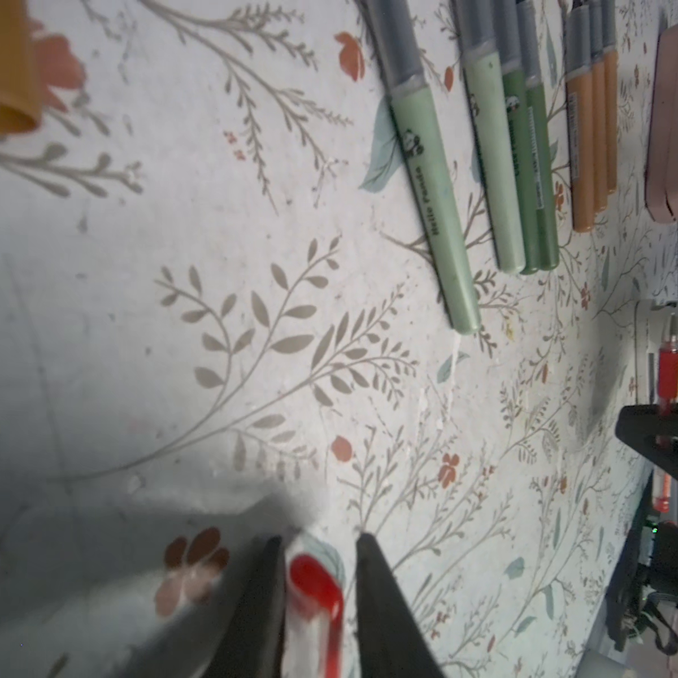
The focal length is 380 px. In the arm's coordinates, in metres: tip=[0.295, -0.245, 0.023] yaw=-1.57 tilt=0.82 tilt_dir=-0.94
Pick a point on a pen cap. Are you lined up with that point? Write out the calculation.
Pen cap: pixel (391, 50)
Spot straight below the gripper: (300, 543)
Offset right in the picture ≈ 0.026 m
Offset up in the picture ≈ 0.127 m
Picture right, in the arm's axes = (cos(yaw), sin(yaw)) = (cos(-1.57), sin(-1.57)) = (0.001, -1.000)
Picture up, in the arm's axes = (-sin(yaw), cos(yaw)) = (1.000, 0.001)
Move = offset right × picture right + offset up × picture up = 0.026 × (0.001, -1.000) + 0.127 × (1.000, 0.001) = (0.127, -0.026) m
Goal = tip + move = (0.295, -0.245) + (0.127, -0.026) = (0.422, -0.271) m
Distance to move = √(0.127² + (-0.026)²) = 0.130 m
Lined up (within 0.02 m)? 0.130 ≥ 0.02, so no
